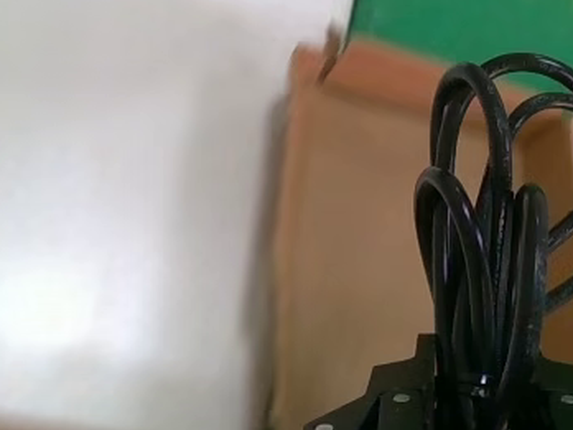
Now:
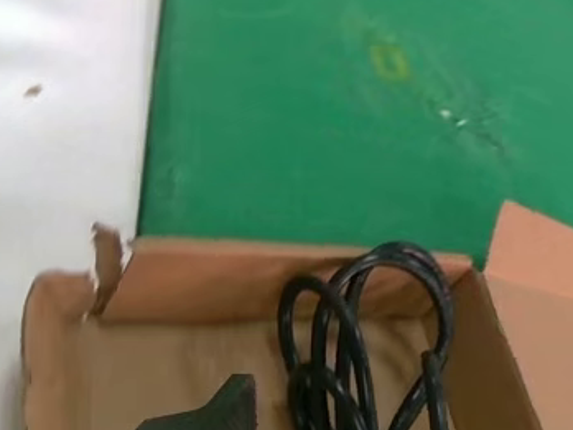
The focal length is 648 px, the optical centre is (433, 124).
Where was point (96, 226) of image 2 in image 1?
[331, 20]
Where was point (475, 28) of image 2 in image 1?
out of view
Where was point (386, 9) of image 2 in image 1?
out of view
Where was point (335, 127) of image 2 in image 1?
[487, 2]
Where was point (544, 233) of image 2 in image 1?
out of view
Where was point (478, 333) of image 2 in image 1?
[557, 158]
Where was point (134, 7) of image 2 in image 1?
out of view
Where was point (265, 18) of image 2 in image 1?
out of view
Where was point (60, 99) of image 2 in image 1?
out of view
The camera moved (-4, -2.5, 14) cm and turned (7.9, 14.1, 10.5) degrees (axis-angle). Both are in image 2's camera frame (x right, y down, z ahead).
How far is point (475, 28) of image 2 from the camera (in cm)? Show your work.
Same point in image 1: out of view, so can't triangulate
Depth by eye ≈ 65.0 cm
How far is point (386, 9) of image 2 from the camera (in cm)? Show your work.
Same point in image 1: out of view, so can't triangulate
Depth by eye ≈ 57.6 cm
